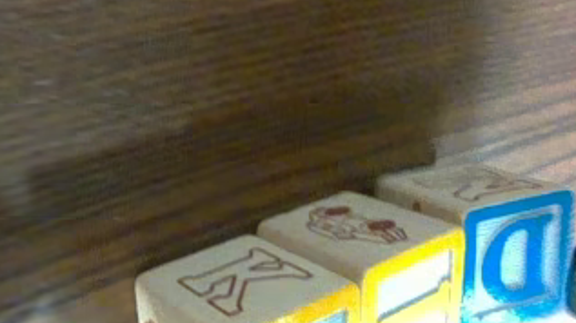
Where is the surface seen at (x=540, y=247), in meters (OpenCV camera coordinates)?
(0.055, 0.019, 0.139)

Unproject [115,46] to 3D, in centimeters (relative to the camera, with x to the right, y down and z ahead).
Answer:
(-3.0, -2.0, 10.0)

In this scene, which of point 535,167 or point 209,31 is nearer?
point 209,31

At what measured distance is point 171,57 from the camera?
108 millimetres

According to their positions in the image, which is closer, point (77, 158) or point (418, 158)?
point (77, 158)

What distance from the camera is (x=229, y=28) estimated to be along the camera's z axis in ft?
0.379

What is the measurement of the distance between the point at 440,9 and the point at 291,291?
0.088 m

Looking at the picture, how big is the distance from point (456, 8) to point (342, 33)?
41 millimetres

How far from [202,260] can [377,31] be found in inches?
2.65

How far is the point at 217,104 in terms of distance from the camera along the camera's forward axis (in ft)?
0.383

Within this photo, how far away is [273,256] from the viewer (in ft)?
0.379

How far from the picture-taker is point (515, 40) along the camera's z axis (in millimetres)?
181

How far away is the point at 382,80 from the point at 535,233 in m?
0.048

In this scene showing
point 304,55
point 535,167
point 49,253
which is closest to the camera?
point 49,253

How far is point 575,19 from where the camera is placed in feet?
0.654

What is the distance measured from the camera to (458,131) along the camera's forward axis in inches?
6.75

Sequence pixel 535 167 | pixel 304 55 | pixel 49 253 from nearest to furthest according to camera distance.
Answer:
pixel 49 253
pixel 304 55
pixel 535 167

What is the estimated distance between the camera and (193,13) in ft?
0.360

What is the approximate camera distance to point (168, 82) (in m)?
0.109

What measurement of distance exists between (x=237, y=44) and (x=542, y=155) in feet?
0.418

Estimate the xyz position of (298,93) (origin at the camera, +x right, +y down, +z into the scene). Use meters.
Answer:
(0.002, -0.015, 0.130)
